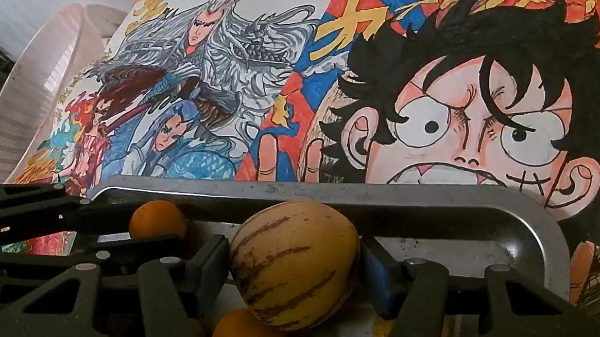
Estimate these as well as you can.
1. Edge to edge, how wide is the striped melon? Measure in centimeters. Leave out the unit.
4.3
2. Measure the orange at (x=155, y=219) to the striped melon at (x=295, y=251), straight line. Measure in centimeters. Leave out the unit.
11.7
